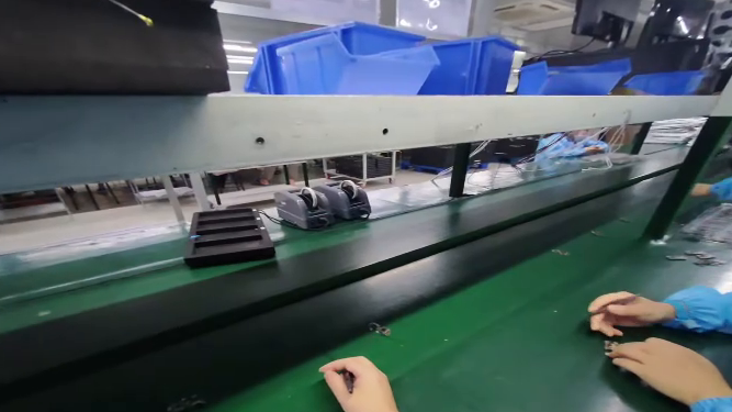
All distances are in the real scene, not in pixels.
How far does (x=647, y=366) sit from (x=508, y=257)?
50.8cm

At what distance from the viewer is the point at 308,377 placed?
45.2 centimetres

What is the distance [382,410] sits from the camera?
34.4 cm

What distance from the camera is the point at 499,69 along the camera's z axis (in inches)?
33.74

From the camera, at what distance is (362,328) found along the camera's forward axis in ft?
1.91

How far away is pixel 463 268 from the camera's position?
0.86m

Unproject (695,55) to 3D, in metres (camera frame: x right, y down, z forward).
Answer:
(0.842, -0.493, 1.021)

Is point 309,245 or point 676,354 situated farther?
point 309,245

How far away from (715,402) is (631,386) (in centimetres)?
9.2

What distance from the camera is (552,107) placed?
0.42 metres

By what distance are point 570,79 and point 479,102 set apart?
1.162 ft

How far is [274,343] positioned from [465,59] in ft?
2.61

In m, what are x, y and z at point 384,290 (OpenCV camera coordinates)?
(0.042, 0.252, 0.741)

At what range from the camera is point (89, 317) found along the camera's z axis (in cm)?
62.8

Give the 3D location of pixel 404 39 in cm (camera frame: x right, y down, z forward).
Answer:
(6.7, -38.2, 70.4)

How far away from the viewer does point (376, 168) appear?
4371 millimetres

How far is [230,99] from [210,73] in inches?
1.76

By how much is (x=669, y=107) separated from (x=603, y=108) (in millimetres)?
322

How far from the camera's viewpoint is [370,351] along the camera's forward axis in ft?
1.67
